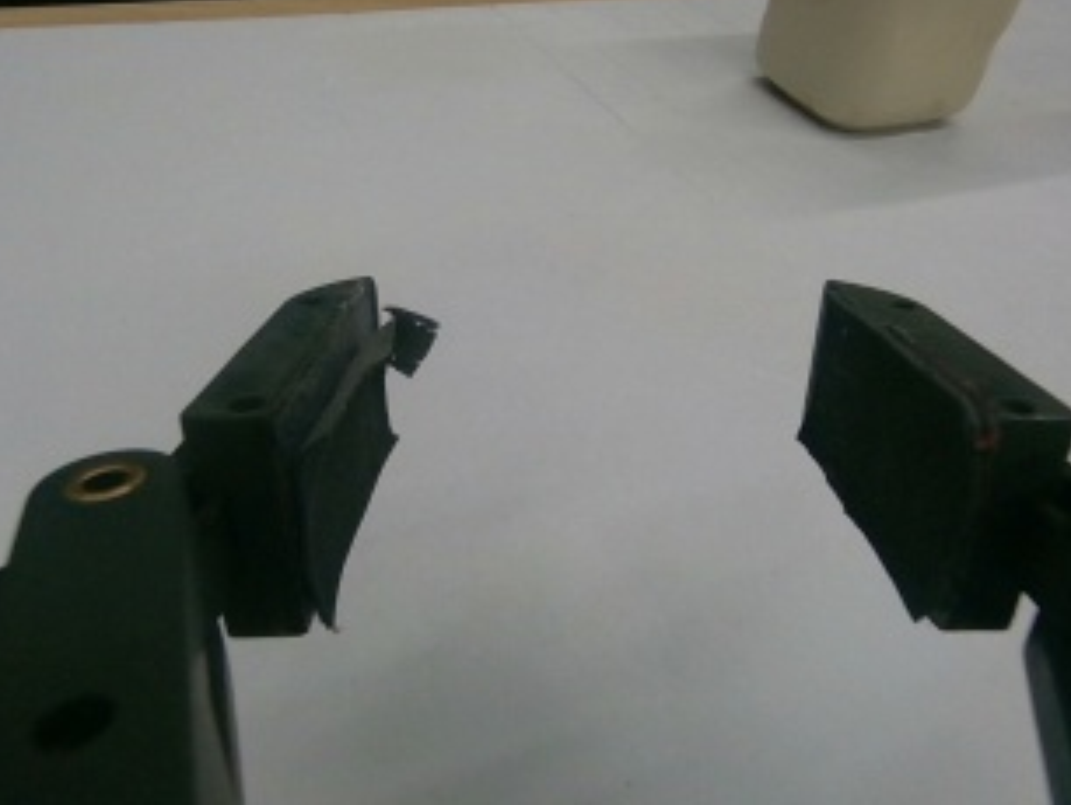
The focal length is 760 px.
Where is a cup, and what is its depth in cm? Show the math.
Location: (887, 33)
Edges: (757, 49), (992, 49)
Span in the image = 992 - 757 = 235 px
True span ≈ 9.6 cm
Depth = focal length * true span / span in the image = 760 * 9.6 / 235 = 31.0 cm
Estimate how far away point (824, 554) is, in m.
0.166
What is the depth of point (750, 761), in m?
0.133
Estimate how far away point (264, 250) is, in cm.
23.3
